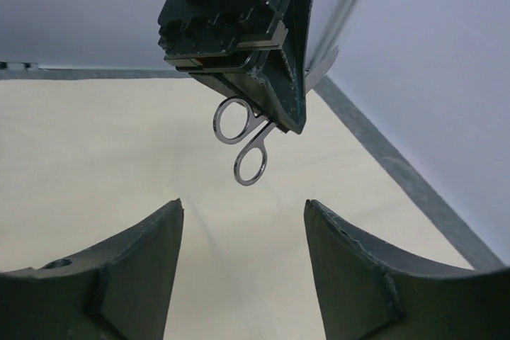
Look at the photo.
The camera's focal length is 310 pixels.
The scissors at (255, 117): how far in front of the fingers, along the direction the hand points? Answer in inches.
2.4

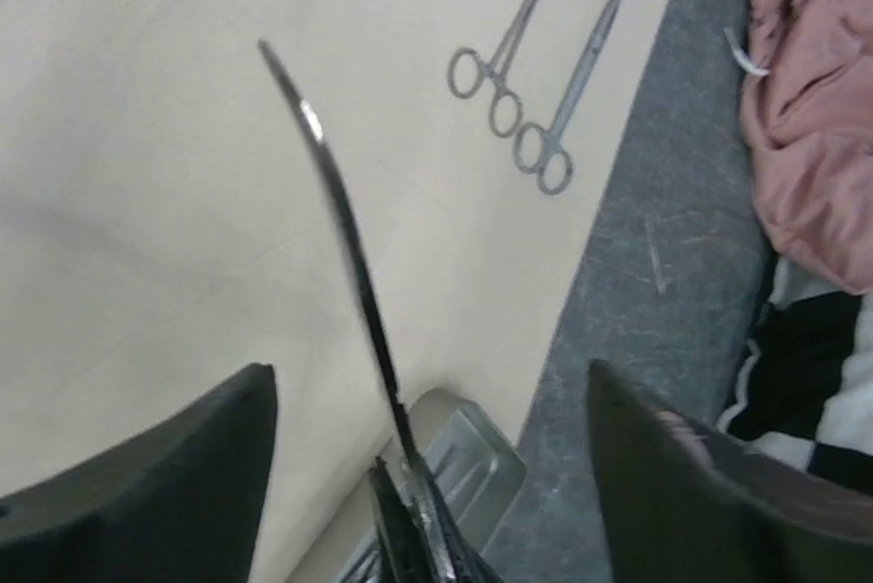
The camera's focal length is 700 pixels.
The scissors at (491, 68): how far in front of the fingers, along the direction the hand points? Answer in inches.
11.0

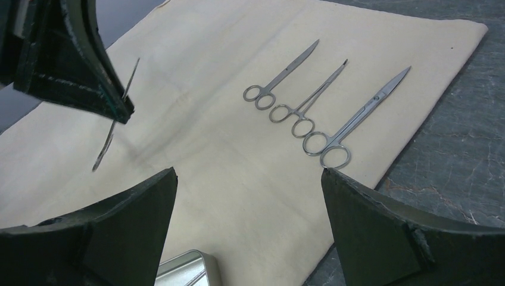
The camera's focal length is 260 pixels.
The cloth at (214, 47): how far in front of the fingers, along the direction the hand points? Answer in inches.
13.0

